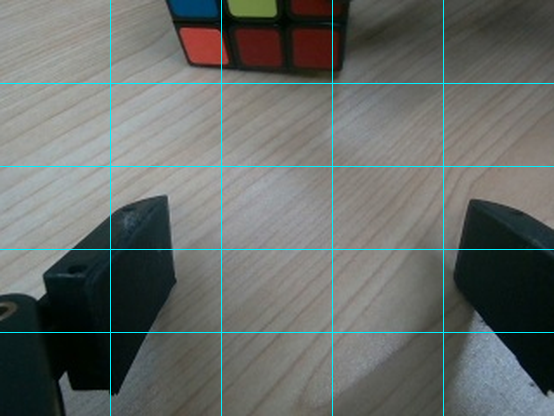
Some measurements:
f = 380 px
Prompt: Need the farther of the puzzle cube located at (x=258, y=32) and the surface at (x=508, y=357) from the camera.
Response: The puzzle cube located at (x=258, y=32).

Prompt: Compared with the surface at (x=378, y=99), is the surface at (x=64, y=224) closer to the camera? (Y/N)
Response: Y.

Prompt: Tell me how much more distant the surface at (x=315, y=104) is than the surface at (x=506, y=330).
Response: ~0.054m.

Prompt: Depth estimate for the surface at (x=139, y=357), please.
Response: ~0.092m.

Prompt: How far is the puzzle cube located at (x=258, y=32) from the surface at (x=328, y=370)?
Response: ~0.101m.

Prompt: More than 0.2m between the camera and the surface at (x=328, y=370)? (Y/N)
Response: N.

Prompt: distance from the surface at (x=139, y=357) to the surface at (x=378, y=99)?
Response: ~0.108m.

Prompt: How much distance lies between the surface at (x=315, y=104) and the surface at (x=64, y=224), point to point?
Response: ~0.087m.

